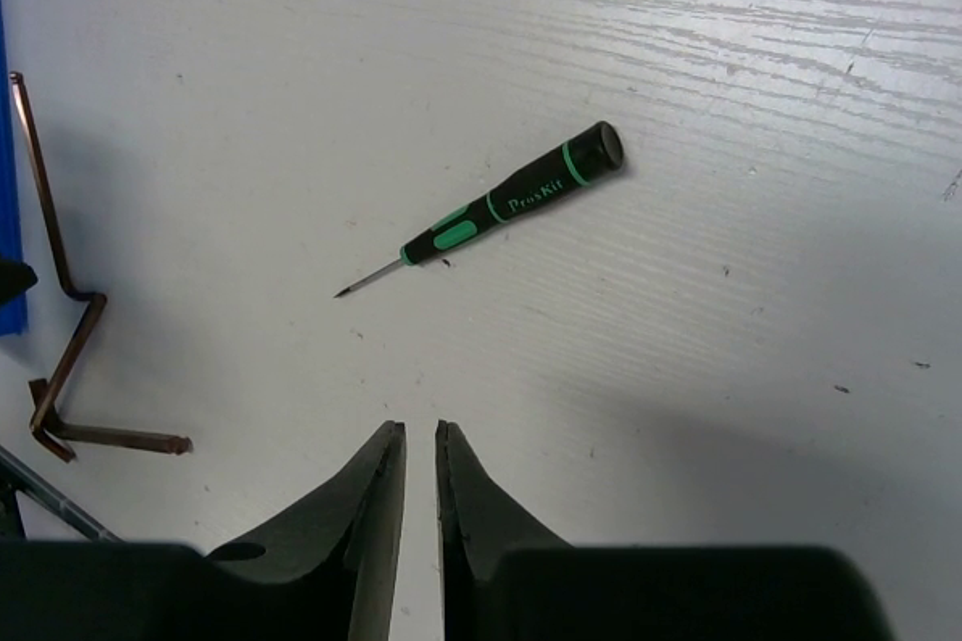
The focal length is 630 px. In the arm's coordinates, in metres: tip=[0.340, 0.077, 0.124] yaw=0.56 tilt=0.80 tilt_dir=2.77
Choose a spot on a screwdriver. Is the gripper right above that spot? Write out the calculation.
Screwdriver: pixel (592, 155)
Spot straight below the gripper: (585, 341)
Error right in the picture ≈ 0.004 m
Error up in the picture ≈ 0.067 m
Picture right, in the arm's axes = (cos(yaw), sin(yaw)) = (cos(0.56), sin(0.56)) = (0.847, 0.531)
Picture up, in the arm's axes = (-sin(yaw), cos(yaw)) = (-0.531, 0.847)
Move = error right × picture right + error up × picture up = 0.004 × (0.847, 0.531) + 0.067 × (-0.531, 0.847) = (-0.032, 0.059) m
Goal = tip + move = (0.340, 0.077) + (-0.032, 0.059) = (0.308, 0.136) m
Distance to move = √((-0.032)² + 0.059²) = 0.067 m
Lined up (within 0.02 m)? 0.067 ≥ 0.02, so no
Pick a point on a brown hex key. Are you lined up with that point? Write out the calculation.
Brown hex key: pixel (50, 427)
Spot straight below the gripper: (585, 341)
Error right in the picture ≈ -0.415 m
Error up in the picture ≈ -0.121 m
Picture right, in the arm's axes = (cos(yaw), sin(yaw)) = (cos(0.56), sin(0.56)) = (0.847, 0.531)
Picture up, in the arm's axes = (-sin(yaw), cos(yaw)) = (-0.531, 0.847)
Move = error right × picture right + error up × picture up = -0.415 × (0.847, 0.531) + (-0.121) × (-0.531, 0.847) = (-0.287, -0.323) m
Goal = tip + move = (0.340, 0.077) + (-0.287, -0.323) = (0.053, -0.246) m
Distance to move = √((-0.287)² + (-0.323)²) = 0.432 m
Lined up (within 0.02 m)? 0.432 ≥ 0.02, so no
